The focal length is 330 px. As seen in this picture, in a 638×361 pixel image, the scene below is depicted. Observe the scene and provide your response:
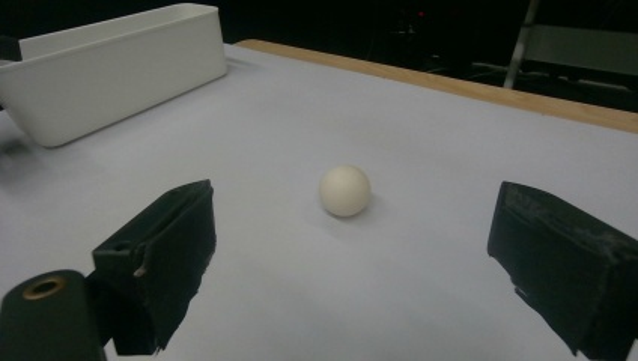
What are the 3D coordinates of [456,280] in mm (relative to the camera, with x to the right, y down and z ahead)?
(91, 66, 215)

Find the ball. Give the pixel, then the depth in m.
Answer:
(345, 191), 0.240 m

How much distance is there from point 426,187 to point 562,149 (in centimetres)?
15.1

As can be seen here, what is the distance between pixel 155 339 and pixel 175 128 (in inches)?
14.46

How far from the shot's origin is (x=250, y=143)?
35.6cm

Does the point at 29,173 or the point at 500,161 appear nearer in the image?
the point at 500,161

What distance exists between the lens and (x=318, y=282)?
220 mm

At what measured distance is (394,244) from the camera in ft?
0.79

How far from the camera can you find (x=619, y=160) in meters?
0.30

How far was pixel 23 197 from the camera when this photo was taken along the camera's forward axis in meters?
0.31

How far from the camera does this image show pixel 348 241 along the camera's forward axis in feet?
0.81

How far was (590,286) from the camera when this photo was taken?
0.06 m

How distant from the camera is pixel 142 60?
1.308ft

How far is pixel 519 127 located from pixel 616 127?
128mm

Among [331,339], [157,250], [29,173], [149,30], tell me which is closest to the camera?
[157,250]

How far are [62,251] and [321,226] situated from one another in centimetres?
20.3

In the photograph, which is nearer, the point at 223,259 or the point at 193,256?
the point at 193,256

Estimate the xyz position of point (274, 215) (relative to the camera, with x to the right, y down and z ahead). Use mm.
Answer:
(-36, 29, 270)
